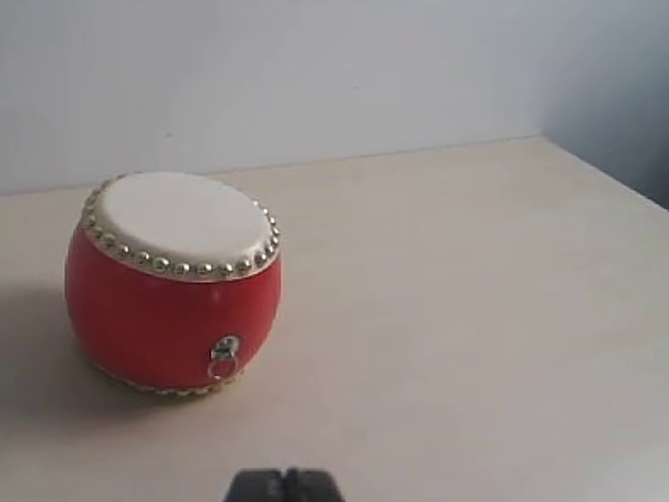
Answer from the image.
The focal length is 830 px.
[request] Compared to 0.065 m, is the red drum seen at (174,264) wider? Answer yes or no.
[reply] yes
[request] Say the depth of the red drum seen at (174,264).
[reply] Depth: 48 cm.
